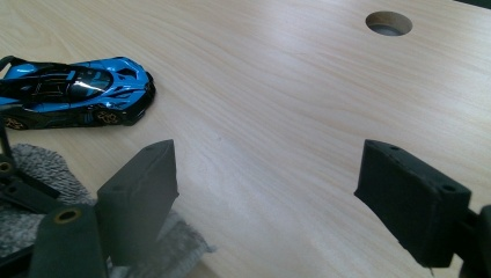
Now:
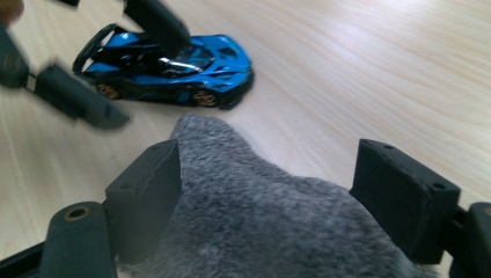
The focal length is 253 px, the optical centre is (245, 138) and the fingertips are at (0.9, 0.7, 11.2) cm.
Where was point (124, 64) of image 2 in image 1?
[24, 95]
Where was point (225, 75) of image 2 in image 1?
[124, 94]
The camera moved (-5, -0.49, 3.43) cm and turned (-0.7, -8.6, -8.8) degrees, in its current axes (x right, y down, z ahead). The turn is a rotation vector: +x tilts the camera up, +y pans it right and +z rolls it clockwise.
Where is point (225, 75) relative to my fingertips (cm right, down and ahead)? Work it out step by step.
Match in image 1: (124, 94)
Lens distortion: small
Corrected for the turn = (124, 94) rotated by (0.7, 8.6, 8.8) degrees = (175, 79)
Parallax in x = 175 - 225 = -50 px
Pixels from centre = 175 - 245 = -70 px
Depth = (focal length * move right - pixels from centre * move ahead) / parallax = (253 * (-5) - (-70) * 3.43) / (-50) = (-1265 - (-240.1)) / (-50) = -1024.9 / (-50) = 20.5 cm
Right of the camera = (x - centre x) * depth / focal length = (225 - 245) * 20.5 / 253 = -1.6 cm
Down from the camera = (y - centre y) * depth / focal length = (75 - 138) * 20.5 / 253 = -5.1 cm
Offset = (right, down, depth) - fingertips = (-1.6, -5.1, 20.5) - (0.9, 0.7, 11.2) = (-2.5, -5.8, 9.3) cm
Between the fingers? no
